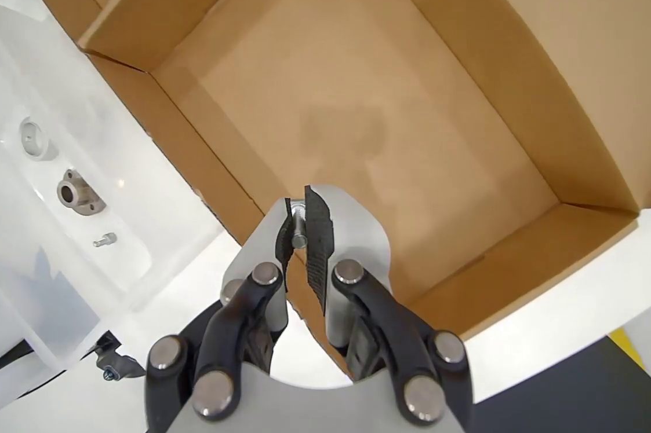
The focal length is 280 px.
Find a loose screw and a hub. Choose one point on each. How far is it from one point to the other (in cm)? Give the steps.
Loose screw: at (105, 239), depth: about 30.5 cm
Hub: at (77, 193), depth: about 28.0 cm
Gap in the image plane: about 5.2 cm
Depth gap = 30.5 - 28.0 = 2.5 cm
Total distance = sqrt(gap in the image plane^2 + depth gap^2) = sqrt(5.2^2 + 2.5^2) = 5.8 cm
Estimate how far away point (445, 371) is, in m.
0.06
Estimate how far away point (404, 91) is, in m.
0.22
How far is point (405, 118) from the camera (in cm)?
22.5
